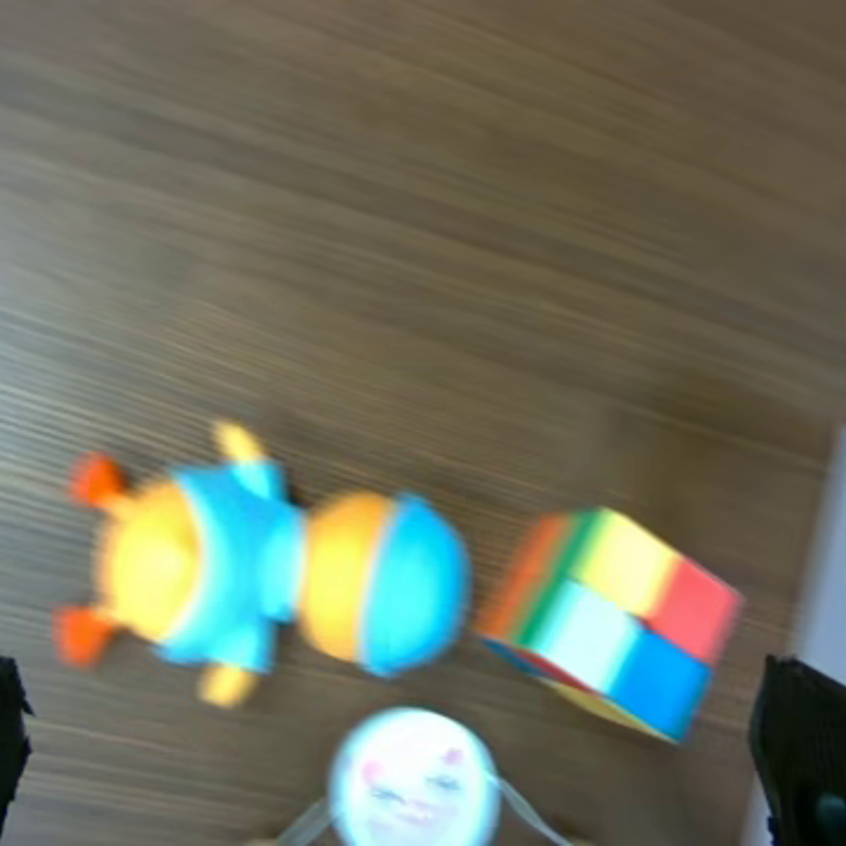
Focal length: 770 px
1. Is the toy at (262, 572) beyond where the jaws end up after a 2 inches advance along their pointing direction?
Yes.
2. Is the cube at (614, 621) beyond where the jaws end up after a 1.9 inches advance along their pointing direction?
Yes.
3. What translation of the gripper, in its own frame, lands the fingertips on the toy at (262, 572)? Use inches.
1.4 inches to the left, then 2.4 inches down, then 4.1 inches forward.
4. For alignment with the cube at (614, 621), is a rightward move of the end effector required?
Yes.
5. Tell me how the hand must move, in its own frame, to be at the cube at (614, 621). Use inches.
2.6 inches to the right, then 3.1 inches down, then 4.1 inches forward.
